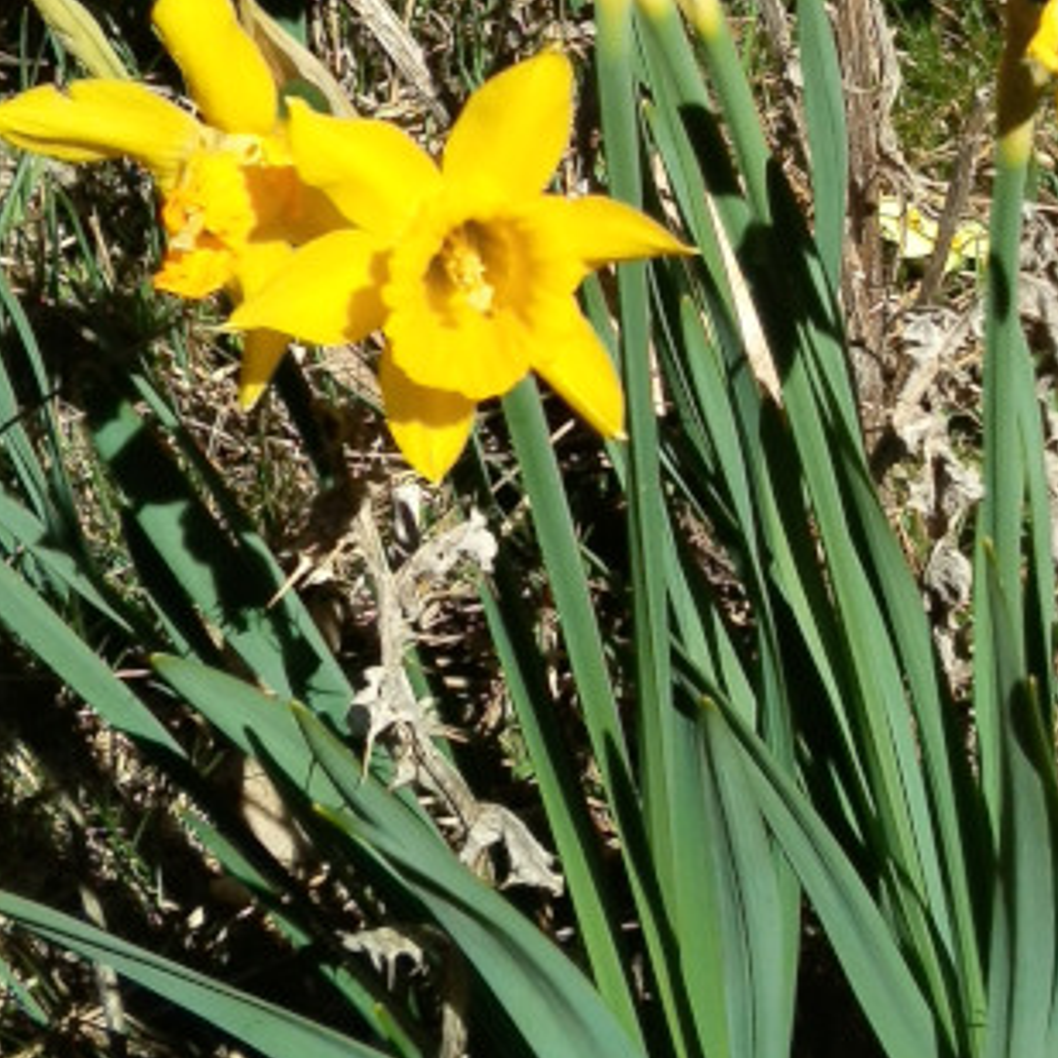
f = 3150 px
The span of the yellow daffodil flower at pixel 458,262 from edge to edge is 6 cm.
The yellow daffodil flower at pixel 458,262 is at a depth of 47 cm.
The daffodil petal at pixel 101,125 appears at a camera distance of 49 cm.
